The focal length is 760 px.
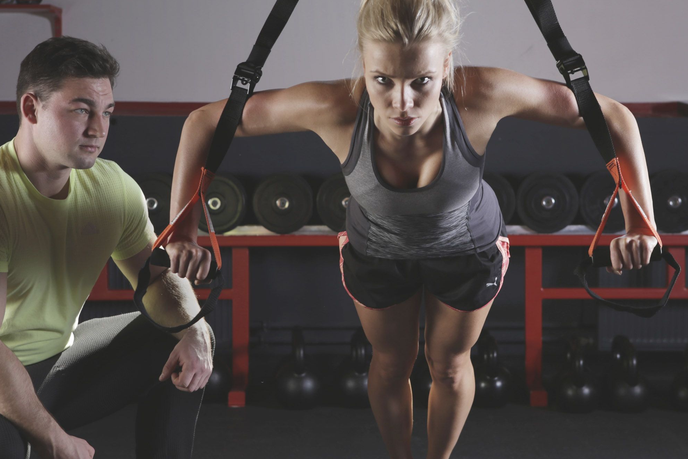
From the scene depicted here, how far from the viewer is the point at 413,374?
3252 mm

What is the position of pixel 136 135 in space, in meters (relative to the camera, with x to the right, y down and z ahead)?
(-0.97, -0.44, 3.55)

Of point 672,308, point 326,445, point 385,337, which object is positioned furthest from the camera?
point 672,308

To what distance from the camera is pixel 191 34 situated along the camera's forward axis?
4005 mm

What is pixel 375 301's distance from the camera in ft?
5.93

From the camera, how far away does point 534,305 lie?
3.31 metres

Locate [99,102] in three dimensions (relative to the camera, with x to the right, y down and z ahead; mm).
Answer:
(-526, -272, 1639)

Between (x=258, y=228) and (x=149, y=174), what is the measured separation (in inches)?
20.9

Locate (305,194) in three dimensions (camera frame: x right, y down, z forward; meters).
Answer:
(-0.17, -0.15, 3.35)

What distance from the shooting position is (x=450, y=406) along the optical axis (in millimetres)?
1955

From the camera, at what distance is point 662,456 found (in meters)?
2.75

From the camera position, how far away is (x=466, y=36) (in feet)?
13.3

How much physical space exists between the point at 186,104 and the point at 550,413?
2.37 m

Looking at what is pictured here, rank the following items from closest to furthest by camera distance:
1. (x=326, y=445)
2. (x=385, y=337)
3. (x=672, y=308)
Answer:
(x=385, y=337) → (x=326, y=445) → (x=672, y=308)

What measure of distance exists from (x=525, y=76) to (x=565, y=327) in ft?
8.24

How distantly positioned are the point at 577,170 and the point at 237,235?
5.37ft

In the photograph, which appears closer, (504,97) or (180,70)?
(504,97)

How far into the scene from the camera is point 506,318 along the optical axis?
3.82m

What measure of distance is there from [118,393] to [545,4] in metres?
1.28

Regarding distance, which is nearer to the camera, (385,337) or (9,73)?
(385,337)

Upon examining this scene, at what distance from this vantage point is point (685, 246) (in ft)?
11.1

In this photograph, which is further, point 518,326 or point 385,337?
point 518,326

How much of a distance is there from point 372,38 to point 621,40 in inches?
120
